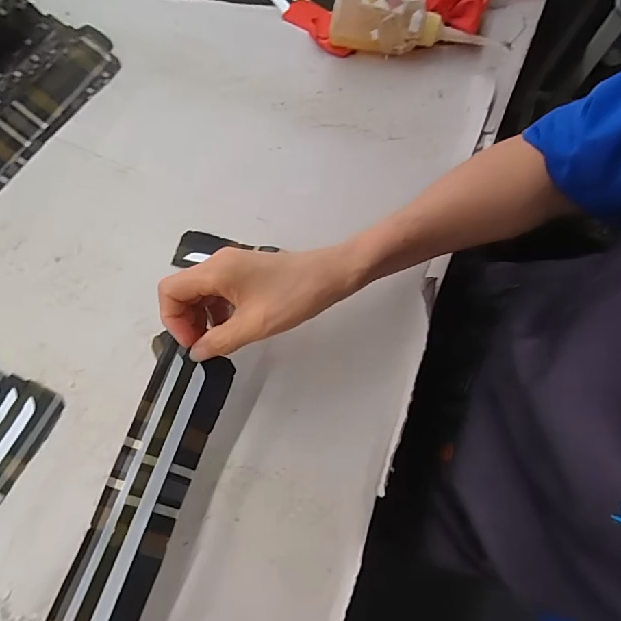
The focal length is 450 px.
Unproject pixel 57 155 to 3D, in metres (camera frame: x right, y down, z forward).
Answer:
(-0.267, -0.164, 0.450)

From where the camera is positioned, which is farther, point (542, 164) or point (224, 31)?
point (224, 31)

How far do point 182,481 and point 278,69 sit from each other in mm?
450

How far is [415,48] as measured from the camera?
1.686 feet

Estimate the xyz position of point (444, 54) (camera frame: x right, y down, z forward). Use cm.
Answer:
(14.9, -28.8, 51.6)

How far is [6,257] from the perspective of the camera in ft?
1.337

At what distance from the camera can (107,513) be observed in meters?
0.283

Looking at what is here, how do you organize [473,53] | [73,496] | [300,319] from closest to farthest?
[300,319]
[73,496]
[473,53]

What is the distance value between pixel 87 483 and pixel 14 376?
117 millimetres

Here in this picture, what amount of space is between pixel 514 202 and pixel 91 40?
0.489 m

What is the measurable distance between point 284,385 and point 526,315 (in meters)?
0.226

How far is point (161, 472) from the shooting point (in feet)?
0.983

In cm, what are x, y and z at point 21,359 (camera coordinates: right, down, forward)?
(-25.3, 4.3, 37.1)

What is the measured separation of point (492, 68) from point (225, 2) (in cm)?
33.2

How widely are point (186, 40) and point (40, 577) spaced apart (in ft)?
1.855

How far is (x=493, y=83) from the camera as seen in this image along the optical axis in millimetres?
492

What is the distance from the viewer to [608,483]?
249mm

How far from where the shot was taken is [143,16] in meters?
0.534

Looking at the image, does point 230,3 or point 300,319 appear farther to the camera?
point 230,3

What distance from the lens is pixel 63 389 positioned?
0.363 metres

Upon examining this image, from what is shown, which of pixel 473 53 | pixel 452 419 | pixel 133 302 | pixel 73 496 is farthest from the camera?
pixel 473 53

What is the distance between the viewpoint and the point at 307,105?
1.595ft

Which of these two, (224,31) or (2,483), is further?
(224,31)
